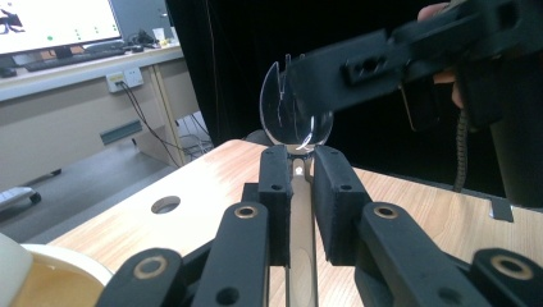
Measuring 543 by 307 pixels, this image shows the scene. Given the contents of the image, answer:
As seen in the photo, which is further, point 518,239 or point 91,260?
point 518,239

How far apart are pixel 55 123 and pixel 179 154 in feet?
2.15

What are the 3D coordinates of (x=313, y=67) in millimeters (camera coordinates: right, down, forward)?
(13, -27, 85)

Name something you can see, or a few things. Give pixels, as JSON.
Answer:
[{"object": "clear plastic spoon", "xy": [295, 118]}]

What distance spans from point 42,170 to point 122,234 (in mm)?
1152

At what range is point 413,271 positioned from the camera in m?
0.05

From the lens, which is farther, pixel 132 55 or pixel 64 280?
pixel 132 55

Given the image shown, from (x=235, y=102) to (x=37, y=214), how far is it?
1269 mm

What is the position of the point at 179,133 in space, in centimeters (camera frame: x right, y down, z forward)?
(-61.8, -13.5, 186.9)

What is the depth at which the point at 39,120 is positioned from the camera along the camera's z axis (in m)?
1.19

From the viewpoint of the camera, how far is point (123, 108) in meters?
1.45

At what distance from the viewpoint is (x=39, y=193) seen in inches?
66.00

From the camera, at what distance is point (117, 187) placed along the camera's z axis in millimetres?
1699

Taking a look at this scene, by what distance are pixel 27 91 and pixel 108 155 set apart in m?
1.06

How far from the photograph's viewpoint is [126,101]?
144.6 cm

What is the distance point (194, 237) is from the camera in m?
0.40

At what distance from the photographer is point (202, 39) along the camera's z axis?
1336 millimetres

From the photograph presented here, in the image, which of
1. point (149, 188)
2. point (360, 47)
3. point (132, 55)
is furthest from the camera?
point (132, 55)
